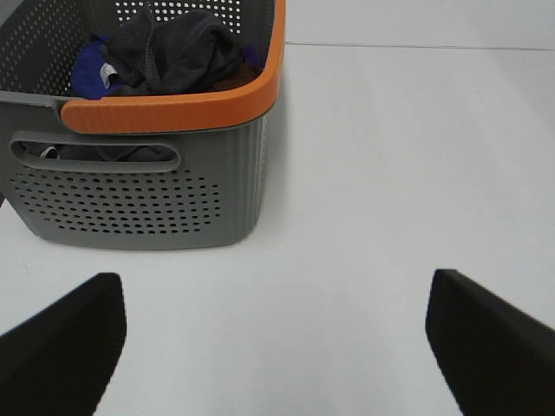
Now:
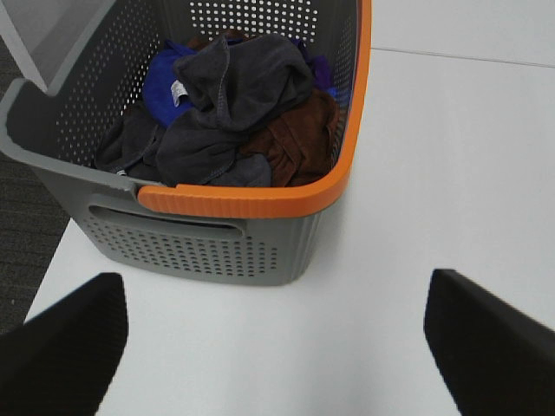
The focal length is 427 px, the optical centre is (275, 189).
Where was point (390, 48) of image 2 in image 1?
[313, 43]
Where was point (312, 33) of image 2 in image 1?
[238, 24]
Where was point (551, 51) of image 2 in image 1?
[455, 36]
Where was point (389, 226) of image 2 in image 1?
[332, 183]
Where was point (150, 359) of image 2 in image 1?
hidden
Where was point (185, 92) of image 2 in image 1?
[114, 71]
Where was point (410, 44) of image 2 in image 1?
[331, 39]
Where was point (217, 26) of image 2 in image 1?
hidden
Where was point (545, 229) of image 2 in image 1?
[474, 171]
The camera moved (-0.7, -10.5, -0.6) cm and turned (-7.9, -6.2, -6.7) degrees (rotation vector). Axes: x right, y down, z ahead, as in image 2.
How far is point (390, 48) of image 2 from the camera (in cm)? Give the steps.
Same point in image 1: (313, 43)
Lens distortion: small
With the camera's turn undone = (313, 43) rotated by (7.9, 6.2, 6.7) degrees = (386, -21)
Parallax in y = -21 - 48 = -69 px
Pixels from centre = -21 - 189 = -210 px
Depth = (focal length * move down - pixels from centre * move ahead) / parallax = (427 * (-10.5) - (-210) * (-0.6)) / (-69) = (-4483.5 - 126) / (-69) = -4609.5 / (-69) = 66.8 cm
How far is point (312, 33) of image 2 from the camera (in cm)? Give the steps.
Same point in image 1: (238, 24)
Lens distortion: small
With the camera's turn undone = (238, 24) rotated by (7.9, 6.2, 6.7) degrees = (308, -48)
Parallax in y = -48 - 33 = -81 px
Pixels from centre = -48 - 189 = -237 px
Depth = (focal length * move down - pixels from centre * move ahead) / parallax = (427 * (-10.5) - (-237) * (-0.6)) / (-81) = (-4483.5 - 142.2) / (-81) = -4625.7 / (-81) = 57.1 cm
